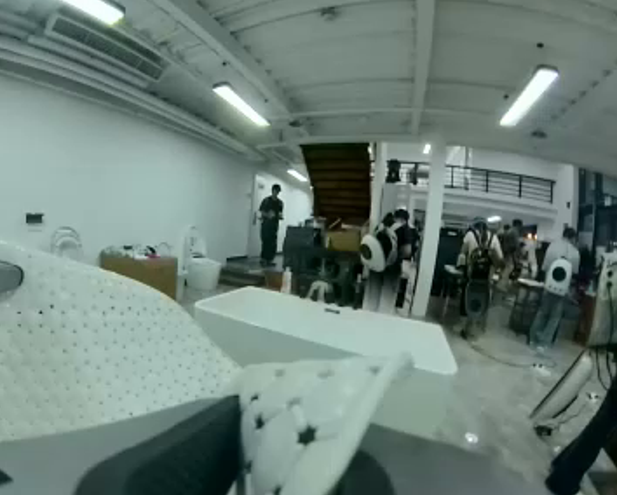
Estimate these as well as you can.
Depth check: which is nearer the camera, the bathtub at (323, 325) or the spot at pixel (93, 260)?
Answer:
bathtub at (323, 325)
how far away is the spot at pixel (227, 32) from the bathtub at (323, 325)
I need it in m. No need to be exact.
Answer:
2.7
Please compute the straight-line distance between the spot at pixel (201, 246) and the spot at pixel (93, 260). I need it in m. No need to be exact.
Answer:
1.9
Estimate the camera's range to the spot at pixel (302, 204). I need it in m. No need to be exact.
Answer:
7.2
